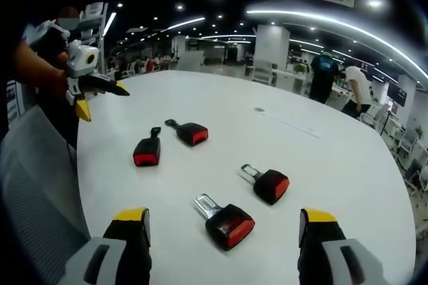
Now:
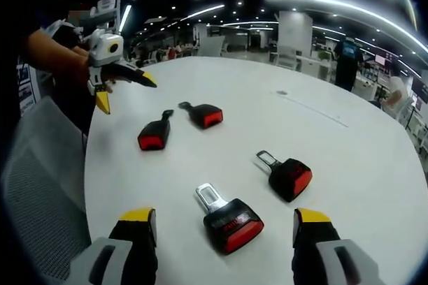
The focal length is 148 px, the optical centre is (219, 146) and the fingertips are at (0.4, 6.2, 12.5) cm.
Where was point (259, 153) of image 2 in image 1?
[243, 166]
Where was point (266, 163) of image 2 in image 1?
[250, 175]
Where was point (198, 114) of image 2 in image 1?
[186, 132]
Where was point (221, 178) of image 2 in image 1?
[212, 188]
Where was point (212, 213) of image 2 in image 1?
[212, 217]
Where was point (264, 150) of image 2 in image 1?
[247, 164]
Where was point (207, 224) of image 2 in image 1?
[209, 226]
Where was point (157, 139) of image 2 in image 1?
[151, 156]
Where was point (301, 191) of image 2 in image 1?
[281, 195]
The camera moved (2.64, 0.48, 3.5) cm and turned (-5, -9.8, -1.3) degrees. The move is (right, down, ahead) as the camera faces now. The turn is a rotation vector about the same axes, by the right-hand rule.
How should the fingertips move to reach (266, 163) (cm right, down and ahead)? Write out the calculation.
In image 1: (250, 175)
Lens distortion: too large to triangulate
Estimated depth: about 21.0 cm
Right of the camera: about 7.0 cm
Down from the camera: about 2.5 cm
From the fingertips = (right, down, depth) - fingertips = (7.0, 2.5, 21.0) - (0.4, 6.2, 12.5) = (6.6, -3.7, 8.5) cm
Is that point where the fingertips would close? no
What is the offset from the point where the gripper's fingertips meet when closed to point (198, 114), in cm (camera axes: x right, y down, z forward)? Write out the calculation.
In image 1: (186, 132)
Lens distortion: small
Without the rotation = (186, 132) rotated by (5, 9.8, 1.3) degrees = (212, 119)
Shift in x = 212 - 198 = 14 px
Pixels from centre = 212 - 219 = -7 px
Depth = (focal length * move right - pixels from centre * move ahead) / shift = (148 * 2.64 - (-7) * 3.5) / 14 = (390.72 - (-24.5)) / 14 = 415.22 / 14 = 29.7 cm
Right of the camera: about -4.1 cm
Down from the camera: about -6.7 cm
From the fingertips = (right, down, depth) - fingertips = (-4.1, -6.7, 29.7) - (0.4, 6.2, 12.5) = (-4.5, -12.9, 17.2) cm
Is that point where the fingertips would close? no
